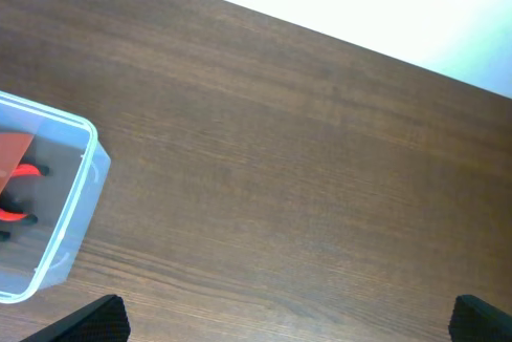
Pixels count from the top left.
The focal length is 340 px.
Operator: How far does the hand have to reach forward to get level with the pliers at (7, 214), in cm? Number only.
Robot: 25.2
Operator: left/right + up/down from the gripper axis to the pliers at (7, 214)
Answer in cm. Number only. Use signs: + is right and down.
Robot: [-30.8, 11.0]
